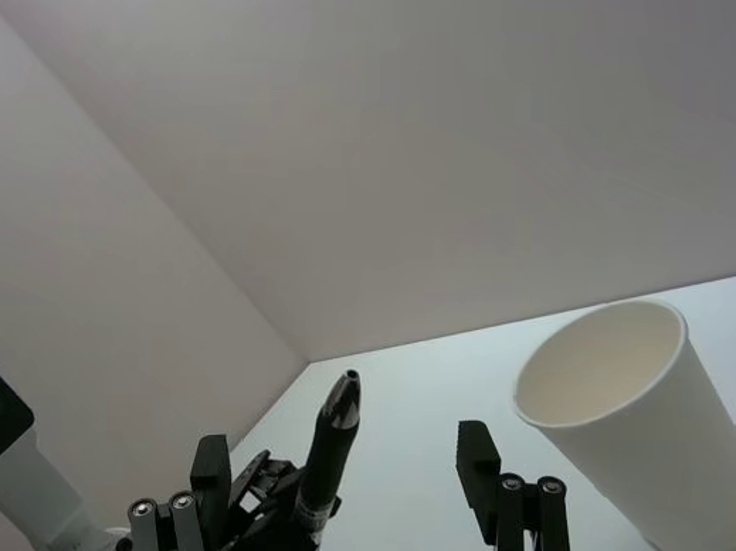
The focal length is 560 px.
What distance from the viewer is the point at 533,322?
1.916 feet

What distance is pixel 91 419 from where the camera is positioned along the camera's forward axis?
0.717 metres

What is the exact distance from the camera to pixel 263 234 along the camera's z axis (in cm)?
77.0

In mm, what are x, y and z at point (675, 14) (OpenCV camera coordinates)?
(190, -161, 358)

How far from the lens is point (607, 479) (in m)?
0.265

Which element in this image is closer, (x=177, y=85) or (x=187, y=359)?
(x=177, y=85)

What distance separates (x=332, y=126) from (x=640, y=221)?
0.298 m

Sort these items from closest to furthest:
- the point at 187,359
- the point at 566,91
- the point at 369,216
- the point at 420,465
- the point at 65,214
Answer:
the point at 566,91
the point at 420,465
the point at 369,216
the point at 65,214
the point at 187,359

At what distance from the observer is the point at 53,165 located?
0.749 m

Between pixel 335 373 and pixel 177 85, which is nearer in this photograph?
pixel 177 85

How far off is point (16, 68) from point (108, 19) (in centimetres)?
20.6

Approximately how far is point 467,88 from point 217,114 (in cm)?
32.3

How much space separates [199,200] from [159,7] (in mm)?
280

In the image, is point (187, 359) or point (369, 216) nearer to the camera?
point (369, 216)

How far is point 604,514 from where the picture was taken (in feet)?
1.141

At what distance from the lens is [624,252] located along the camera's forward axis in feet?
1.603

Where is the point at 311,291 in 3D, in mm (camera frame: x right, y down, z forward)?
(-82, 23, 801)

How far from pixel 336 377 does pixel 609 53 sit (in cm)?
54.6

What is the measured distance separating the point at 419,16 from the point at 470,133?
0.348 ft

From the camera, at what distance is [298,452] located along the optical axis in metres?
0.681

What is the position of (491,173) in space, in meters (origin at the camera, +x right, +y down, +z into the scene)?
(0.109, -0.091, 0.508)

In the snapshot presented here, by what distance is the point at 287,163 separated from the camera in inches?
25.39

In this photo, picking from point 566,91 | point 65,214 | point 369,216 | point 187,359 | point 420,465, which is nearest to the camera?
point 566,91
